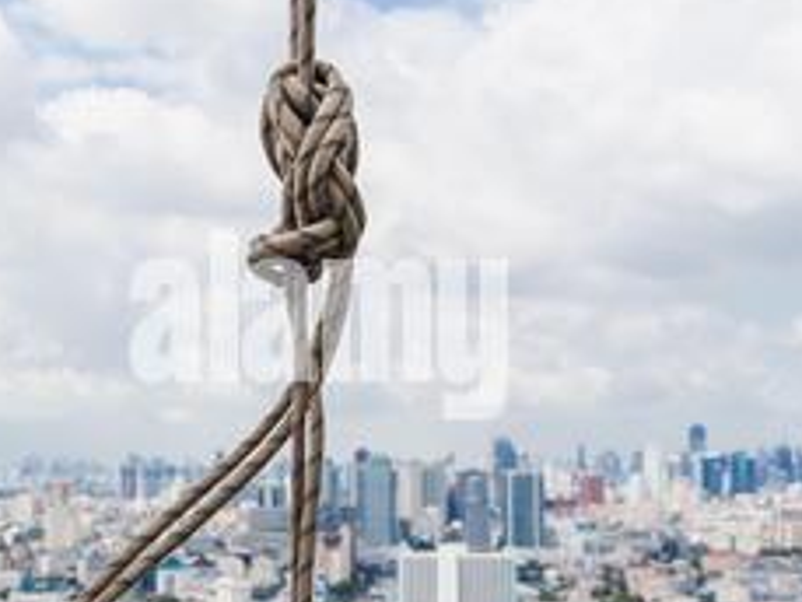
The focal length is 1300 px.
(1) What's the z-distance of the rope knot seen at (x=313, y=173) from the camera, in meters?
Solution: 0.624 meters
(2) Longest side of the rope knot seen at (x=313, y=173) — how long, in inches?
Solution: 4.1 inches
